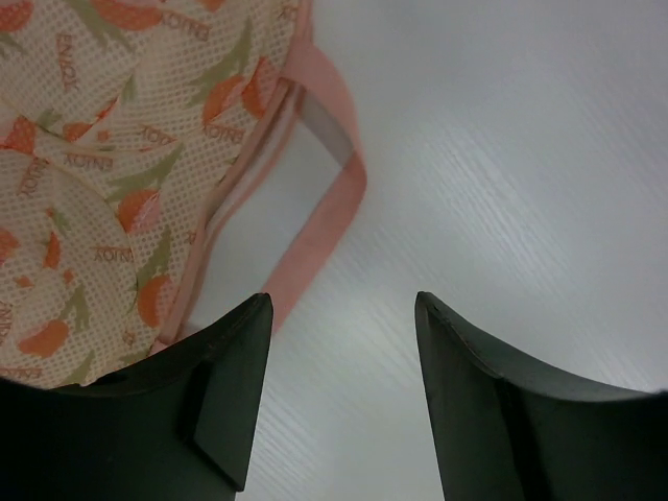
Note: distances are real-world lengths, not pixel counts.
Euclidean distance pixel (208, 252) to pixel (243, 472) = 13.2 centimeters
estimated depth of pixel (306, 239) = 22.3 centimeters
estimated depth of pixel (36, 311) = 19.4 centimeters
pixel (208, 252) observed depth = 22.0 centimeters
